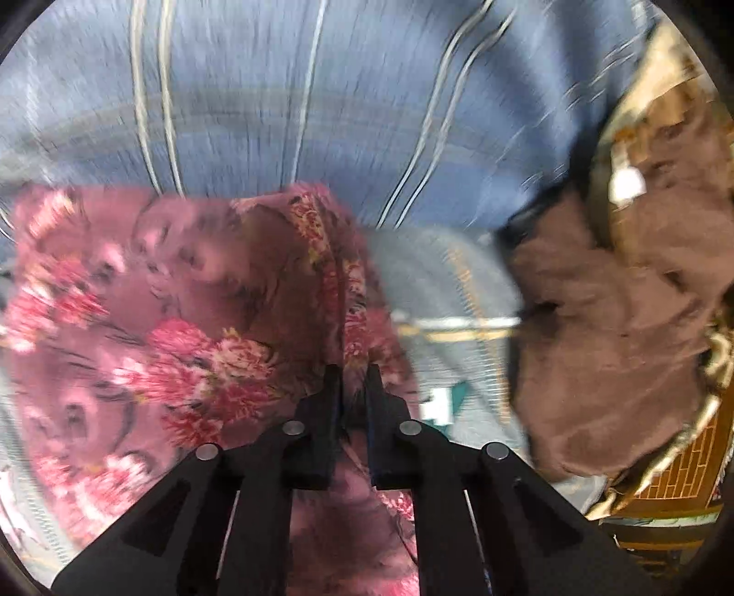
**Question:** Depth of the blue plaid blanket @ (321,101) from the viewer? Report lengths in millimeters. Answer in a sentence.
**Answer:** Relative to the camera, the blue plaid blanket @ (321,101) sits at a depth of 121 millimeters.

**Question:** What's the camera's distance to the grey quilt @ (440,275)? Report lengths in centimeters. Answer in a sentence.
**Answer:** The range from the camera to the grey quilt @ (440,275) is 23.5 centimeters.

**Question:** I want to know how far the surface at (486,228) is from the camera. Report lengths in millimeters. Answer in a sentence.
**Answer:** The range from the camera to the surface at (486,228) is 260 millimeters.

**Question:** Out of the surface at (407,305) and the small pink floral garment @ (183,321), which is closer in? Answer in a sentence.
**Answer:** Comparing how far the surface at (407,305) and the small pink floral garment @ (183,321) are from the camera, the nearer is the small pink floral garment @ (183,321).

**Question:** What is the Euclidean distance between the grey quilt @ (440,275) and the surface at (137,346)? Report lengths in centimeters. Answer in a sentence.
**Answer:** The grey quilt @ (440,275) and the surface at (137,346) are 22.7 centimeters apart.

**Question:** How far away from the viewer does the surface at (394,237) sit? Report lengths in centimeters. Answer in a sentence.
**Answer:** In this image, the depth of the surface at (394,237) is roughly 23.6 centimeters.

